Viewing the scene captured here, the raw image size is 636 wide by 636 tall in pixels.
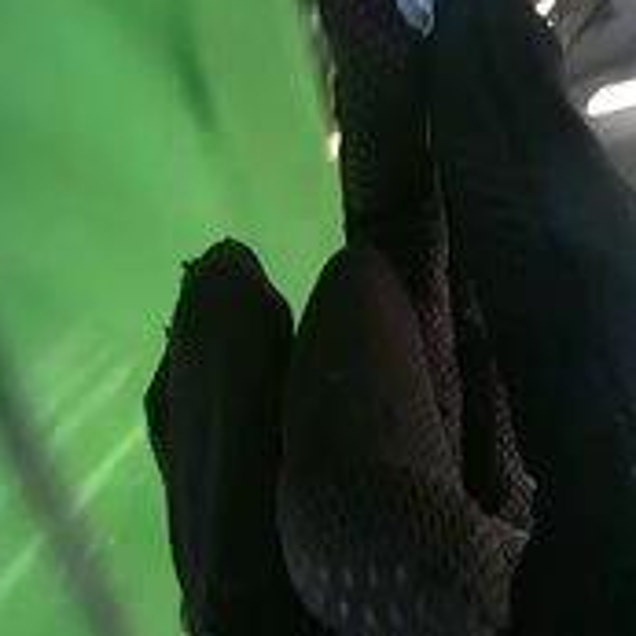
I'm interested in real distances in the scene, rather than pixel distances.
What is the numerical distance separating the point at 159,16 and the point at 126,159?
0.765ft

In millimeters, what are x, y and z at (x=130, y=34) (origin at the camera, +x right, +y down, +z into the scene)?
(-465, -398, 1067)

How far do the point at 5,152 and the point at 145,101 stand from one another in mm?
297

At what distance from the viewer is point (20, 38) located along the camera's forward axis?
0.933 meters

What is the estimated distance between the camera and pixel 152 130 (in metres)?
1.105

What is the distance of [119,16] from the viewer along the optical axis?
1049 millimetres

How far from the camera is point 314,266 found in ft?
4.468

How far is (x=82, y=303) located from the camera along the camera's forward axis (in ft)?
3.371

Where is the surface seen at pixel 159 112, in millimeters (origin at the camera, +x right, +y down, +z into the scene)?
(-410, -303, 1115)

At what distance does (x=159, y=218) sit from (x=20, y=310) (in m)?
0.318

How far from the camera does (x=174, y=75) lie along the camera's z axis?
1136 mm

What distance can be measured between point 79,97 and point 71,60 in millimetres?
47

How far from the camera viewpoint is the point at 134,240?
42.84 inches

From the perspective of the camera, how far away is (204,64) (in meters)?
1.181

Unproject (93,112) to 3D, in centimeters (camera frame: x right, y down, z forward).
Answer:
(-53.0, -27.6, 102.5)

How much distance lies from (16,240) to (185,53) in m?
0.472

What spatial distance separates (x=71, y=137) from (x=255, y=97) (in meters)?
0.483

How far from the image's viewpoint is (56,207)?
0.991 m
